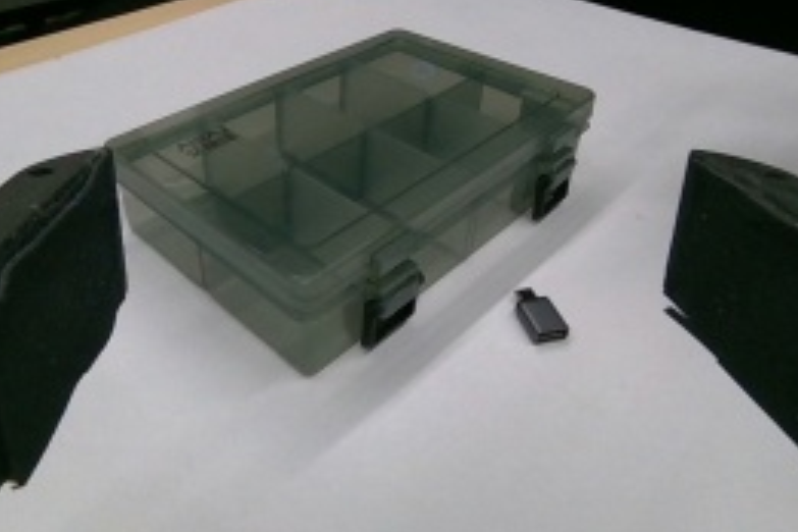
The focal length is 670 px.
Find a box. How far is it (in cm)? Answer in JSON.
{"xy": [319, 188], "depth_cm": 27.0}
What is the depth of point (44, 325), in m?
0.076
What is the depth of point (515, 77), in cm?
35.6
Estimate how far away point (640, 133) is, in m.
0.404
